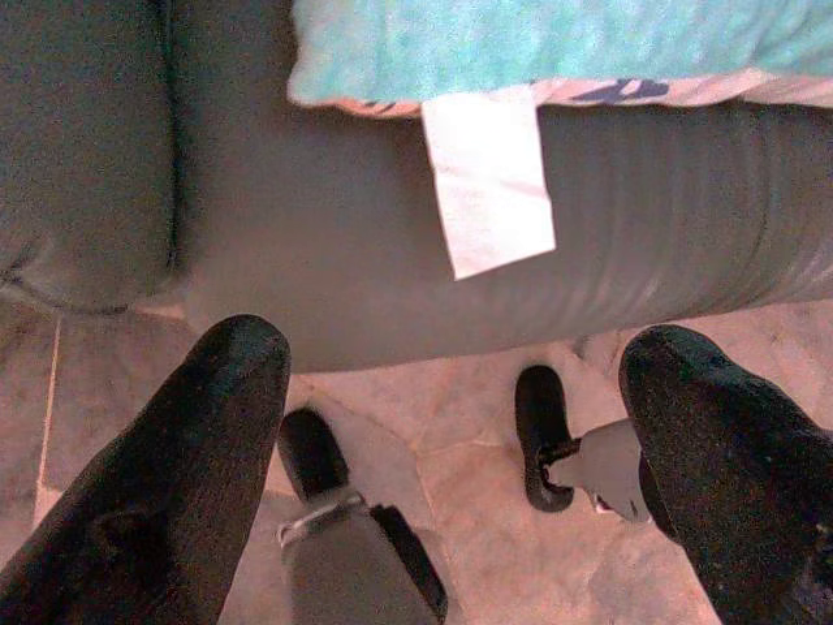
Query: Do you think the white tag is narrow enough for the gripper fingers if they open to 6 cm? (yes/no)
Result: yes
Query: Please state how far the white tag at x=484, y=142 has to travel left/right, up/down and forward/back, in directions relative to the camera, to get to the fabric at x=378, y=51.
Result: left by 3.6 cm, up by 1.9 cm, back by 2.9 cm
